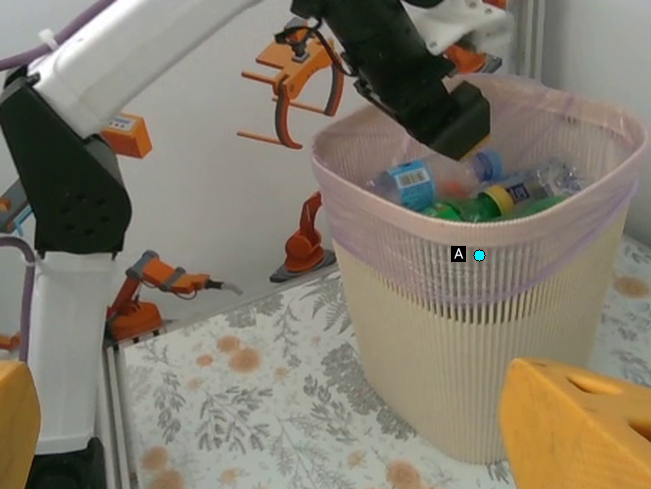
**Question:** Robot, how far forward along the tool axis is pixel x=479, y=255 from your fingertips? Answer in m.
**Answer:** The gripper's remaining advance to be level with pixel x=479, y=255 is 0.269 m.

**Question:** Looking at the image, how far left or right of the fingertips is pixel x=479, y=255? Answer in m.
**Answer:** The left/right displacement of pixel x=479, y=255 relative to the tool tip is 0.153 m right.

